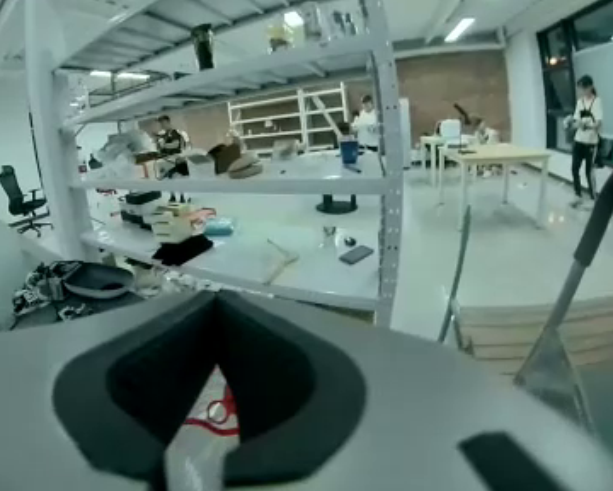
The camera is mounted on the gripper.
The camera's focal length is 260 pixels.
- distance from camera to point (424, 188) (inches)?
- 164.6in
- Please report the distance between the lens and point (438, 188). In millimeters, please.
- 4098mm
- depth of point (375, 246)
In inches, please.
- 52.1in
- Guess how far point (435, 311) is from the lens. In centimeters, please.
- 182.6cm
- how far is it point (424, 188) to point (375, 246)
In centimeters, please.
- 337.5cm
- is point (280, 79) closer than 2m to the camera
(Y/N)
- Y
